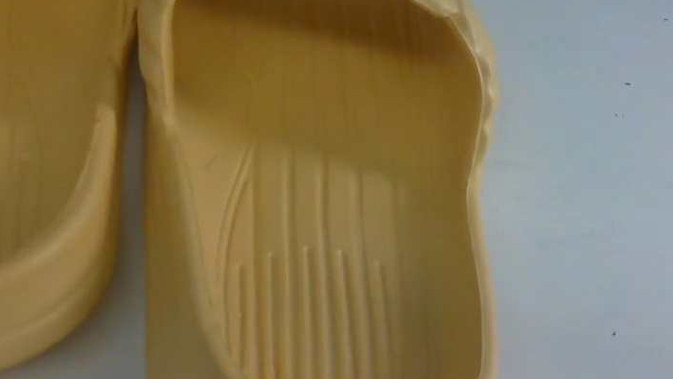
Find the distance between the yellow slippers seen at 316,189 and the camera. 23.8 cm
Estimate depth: the surface at 323,259. 22.6 cm
If I'm looking through this camera, how far away is the surface at 652,279? 26.2 cm
